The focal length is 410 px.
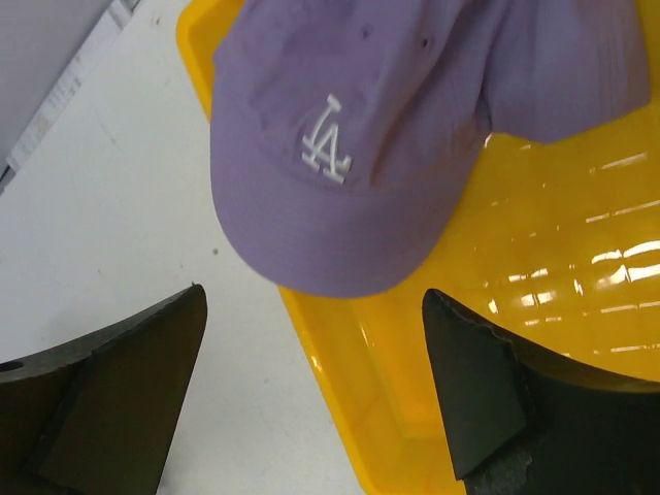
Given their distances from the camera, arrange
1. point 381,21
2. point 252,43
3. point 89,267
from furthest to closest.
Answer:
point 89,267
point 252,43
point 381,21

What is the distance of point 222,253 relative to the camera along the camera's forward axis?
1.280ft

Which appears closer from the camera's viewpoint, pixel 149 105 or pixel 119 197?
pixel 149 105

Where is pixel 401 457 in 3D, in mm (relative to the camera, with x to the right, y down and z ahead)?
(57, 163, 320)

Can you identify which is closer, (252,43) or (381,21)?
(381,21)

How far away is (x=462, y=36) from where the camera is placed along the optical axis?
7.69 inches

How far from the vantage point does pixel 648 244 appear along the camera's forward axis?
0.735ft

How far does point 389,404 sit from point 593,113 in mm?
253

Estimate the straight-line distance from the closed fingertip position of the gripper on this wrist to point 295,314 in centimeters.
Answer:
13.7

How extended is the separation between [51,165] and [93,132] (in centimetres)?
10.4

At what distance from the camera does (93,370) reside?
0.258 feet

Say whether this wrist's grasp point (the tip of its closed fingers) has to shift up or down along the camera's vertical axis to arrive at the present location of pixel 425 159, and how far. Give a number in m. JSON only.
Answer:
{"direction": "up", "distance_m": 0.069}

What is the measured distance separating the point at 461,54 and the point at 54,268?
58.2 cm

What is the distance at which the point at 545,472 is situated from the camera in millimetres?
71

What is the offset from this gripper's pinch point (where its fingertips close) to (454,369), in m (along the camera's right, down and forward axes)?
(0.042, 0.017, -0.034)

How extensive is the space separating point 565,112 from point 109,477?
0.230 metres

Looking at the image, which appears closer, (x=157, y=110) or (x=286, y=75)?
(x=286, y=75)

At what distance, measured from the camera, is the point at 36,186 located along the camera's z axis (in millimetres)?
513

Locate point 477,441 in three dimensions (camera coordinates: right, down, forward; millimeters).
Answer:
(36, 46, 97)

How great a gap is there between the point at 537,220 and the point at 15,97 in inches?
21.39

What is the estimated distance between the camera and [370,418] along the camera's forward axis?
1.038 ft

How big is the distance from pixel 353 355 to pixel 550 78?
0.224 m

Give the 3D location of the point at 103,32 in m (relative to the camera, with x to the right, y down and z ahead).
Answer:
(-0.222, -0.217, 0.391)

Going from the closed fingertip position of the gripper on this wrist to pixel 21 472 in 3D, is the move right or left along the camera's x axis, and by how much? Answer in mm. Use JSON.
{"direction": "left", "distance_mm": 44}

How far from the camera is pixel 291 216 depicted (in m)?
0.246

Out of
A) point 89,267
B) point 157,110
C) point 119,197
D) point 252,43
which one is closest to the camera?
point 252,43

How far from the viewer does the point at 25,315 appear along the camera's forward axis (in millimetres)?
641
